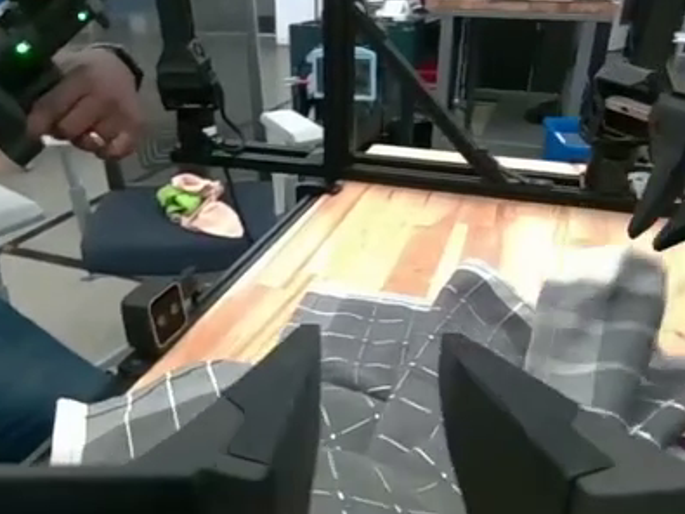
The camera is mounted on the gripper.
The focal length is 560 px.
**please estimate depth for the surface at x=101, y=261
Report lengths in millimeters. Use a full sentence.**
From where the picture was taken, the surface at x=101, y=261 is about 1382 millimeters away.

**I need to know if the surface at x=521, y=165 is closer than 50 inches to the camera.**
yes

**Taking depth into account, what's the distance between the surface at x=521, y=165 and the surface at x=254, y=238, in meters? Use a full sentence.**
distance from the surface at x=521, y=165 to the surface at x=254, y=238 is roughly 0.729 meters

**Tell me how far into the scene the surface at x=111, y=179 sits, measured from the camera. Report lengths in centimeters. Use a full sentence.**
Relative to the camera, the surface at x=111, y=179 sits at a depth of 169.2 centimeters.

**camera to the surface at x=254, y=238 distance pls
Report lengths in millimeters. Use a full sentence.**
From the viewpoint of this photo, the surface at x=254, y=238 is 1381 millimeters away.

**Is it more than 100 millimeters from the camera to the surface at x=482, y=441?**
no

